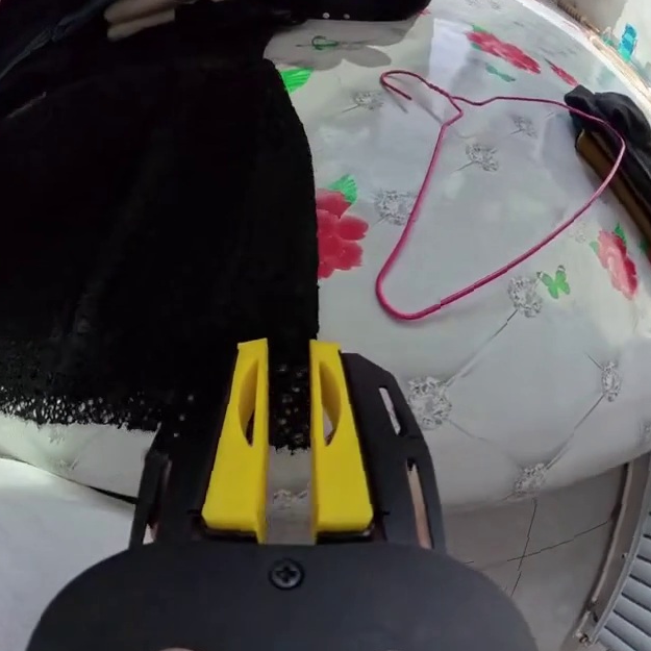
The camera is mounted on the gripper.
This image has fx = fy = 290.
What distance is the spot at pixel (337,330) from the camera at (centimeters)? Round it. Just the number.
20
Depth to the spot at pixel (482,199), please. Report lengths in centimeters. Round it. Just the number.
23
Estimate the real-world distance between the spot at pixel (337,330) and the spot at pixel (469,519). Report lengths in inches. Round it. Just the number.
7
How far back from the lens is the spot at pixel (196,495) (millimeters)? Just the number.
57
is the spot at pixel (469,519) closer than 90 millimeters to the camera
No.
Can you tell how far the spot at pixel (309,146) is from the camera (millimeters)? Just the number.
244
